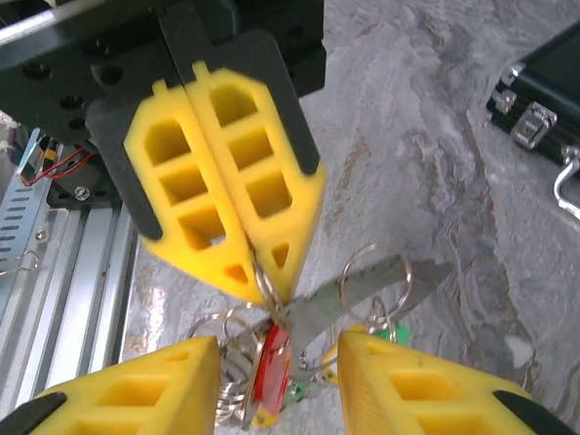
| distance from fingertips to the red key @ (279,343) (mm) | 13 |
